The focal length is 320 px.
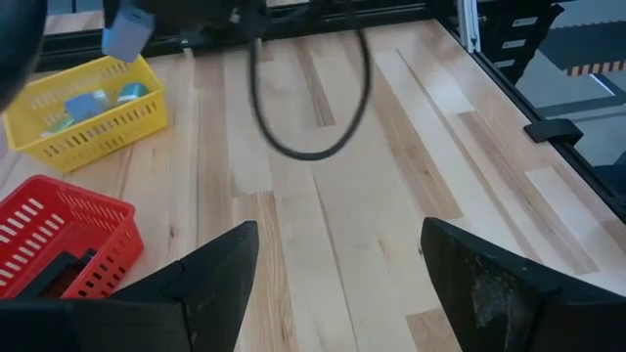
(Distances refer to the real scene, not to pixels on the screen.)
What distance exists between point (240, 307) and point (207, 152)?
0.304m

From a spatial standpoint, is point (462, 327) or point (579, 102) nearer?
point (462, 327)

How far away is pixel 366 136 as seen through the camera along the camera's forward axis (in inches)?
14.66

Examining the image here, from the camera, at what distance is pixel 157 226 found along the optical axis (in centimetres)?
30.8

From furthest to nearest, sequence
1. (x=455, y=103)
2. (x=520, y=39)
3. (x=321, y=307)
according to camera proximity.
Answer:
(x=520, y=39) → (x=455, y=103) → (x=321, y=307)

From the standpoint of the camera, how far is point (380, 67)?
0.454 meters

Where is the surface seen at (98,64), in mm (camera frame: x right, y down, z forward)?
(-268, -142, 387)

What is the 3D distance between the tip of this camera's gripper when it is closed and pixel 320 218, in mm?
200

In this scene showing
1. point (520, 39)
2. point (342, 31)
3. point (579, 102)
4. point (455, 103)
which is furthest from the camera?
point (579, 102)

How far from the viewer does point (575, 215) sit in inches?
11.86

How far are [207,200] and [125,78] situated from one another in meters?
0.225

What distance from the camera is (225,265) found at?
0.075 metres

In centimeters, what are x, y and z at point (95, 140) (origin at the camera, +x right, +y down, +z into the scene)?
(-23.9, -4.2, 34.1)

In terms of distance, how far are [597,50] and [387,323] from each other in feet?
7.690

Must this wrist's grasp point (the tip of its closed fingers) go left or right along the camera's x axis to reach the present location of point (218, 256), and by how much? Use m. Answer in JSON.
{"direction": "left", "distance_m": 0.033}

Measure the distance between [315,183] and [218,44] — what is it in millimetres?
300

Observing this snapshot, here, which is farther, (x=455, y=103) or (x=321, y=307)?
(x=455, y=103)

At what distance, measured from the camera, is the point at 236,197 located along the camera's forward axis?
326 millimetres

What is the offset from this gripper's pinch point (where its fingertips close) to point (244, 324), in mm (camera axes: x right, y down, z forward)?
(-67, 97, 142)

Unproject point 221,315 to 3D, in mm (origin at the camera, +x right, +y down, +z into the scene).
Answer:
(-22, 32, 74)

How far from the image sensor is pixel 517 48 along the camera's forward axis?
60.2 cm

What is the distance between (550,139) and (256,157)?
0.334 m

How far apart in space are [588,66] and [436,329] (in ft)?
7.043

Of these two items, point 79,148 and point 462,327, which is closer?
point 462,327

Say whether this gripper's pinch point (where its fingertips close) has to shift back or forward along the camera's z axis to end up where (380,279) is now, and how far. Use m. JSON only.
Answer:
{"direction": "forward", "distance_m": 0.161}

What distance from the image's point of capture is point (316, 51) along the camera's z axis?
48.3cm

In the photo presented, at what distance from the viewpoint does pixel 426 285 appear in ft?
0.876
